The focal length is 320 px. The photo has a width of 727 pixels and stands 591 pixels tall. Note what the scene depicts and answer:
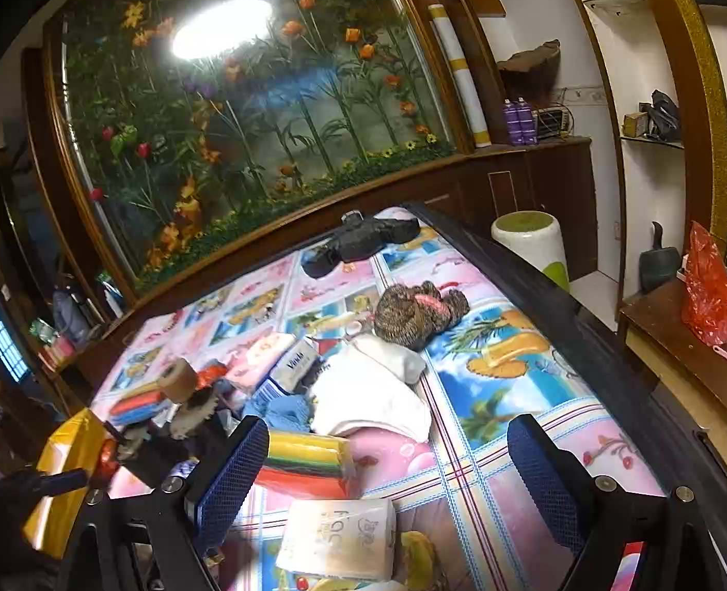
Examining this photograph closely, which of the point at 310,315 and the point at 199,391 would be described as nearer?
the point at 199,391

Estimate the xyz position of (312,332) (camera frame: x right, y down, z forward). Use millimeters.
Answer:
(-64, 45, 389)

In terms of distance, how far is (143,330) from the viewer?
711 millimetres

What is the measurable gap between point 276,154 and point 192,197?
439 millimetres

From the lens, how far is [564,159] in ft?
3.686

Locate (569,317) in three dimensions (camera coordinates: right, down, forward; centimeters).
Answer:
(19.2, 1.6, 25.2)

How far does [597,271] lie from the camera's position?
54.40 inches

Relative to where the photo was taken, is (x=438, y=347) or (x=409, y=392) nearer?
(x=409, y=392)

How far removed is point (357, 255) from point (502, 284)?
0.262m

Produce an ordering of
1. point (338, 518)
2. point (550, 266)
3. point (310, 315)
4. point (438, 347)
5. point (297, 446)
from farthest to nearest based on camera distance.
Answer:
1. point (550, 266)
2. point (310, 315)
3. point (438, 347)
4. point (297, 446)
5. point (338, 518)

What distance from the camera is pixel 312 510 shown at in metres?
0.167

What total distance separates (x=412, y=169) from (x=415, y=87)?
1.353ft

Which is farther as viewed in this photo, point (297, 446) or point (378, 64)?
point (378, 64)

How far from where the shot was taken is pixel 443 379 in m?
0.242

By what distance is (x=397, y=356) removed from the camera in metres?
0.253

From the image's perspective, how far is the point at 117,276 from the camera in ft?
4.419

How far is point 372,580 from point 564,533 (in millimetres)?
129

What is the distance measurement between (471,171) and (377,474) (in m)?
1.366

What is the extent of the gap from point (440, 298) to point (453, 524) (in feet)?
0.724

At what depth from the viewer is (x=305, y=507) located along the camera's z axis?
17.0 centimetres

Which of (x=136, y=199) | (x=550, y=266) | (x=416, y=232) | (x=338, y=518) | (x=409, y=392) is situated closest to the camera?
(x=338, y=518)

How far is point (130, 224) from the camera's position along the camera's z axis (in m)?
1.310

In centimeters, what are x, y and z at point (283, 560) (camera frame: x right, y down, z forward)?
(-5.4, 16.0, 14.1)
